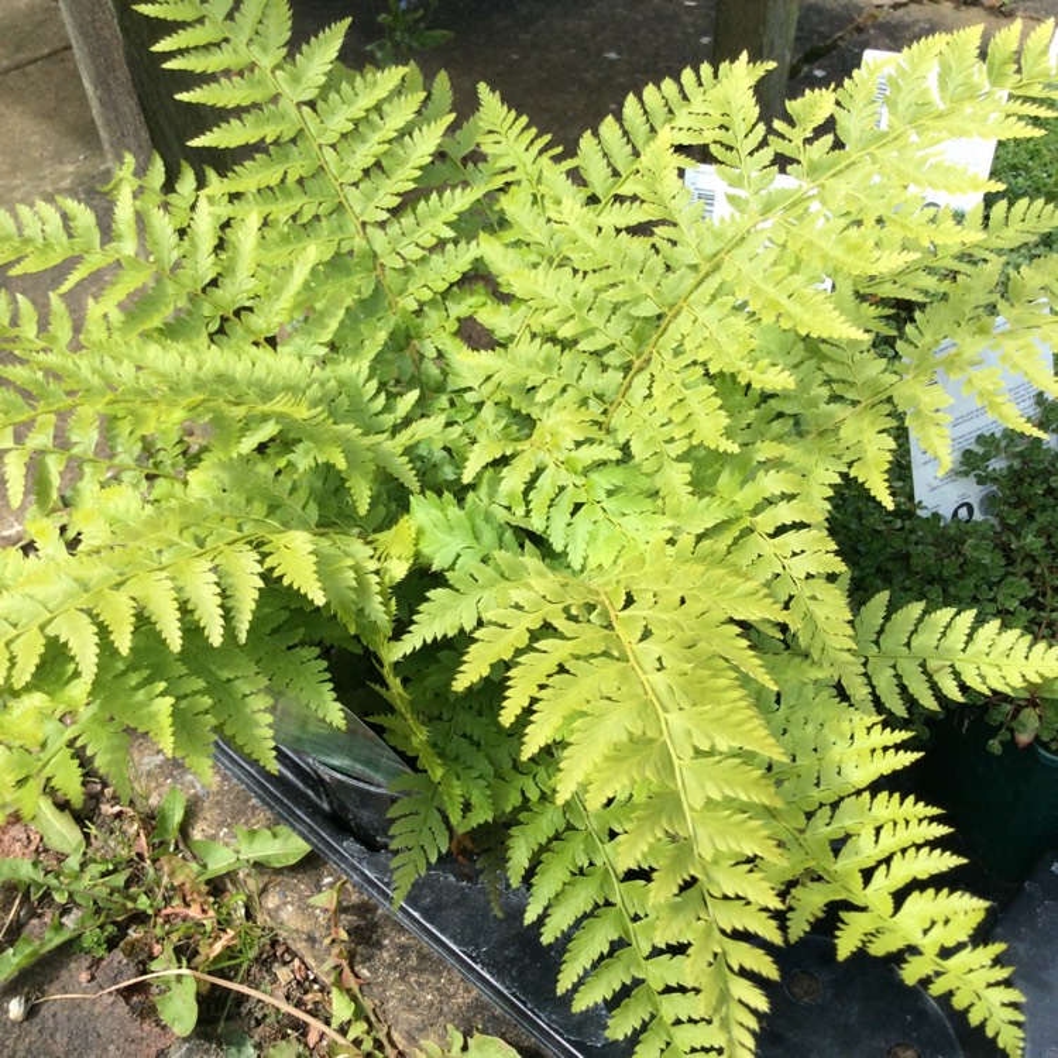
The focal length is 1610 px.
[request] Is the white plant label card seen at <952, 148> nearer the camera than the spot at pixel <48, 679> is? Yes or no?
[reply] No
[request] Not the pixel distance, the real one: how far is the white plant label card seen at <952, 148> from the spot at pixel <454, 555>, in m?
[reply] Roughly 0.408 meters
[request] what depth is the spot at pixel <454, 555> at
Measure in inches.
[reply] Roughly 27.0 inches
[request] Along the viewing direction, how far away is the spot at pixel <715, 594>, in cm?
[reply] Roughly 63.3 centimeters
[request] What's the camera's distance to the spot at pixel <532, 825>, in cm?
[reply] Roughly 68.5 centimeters
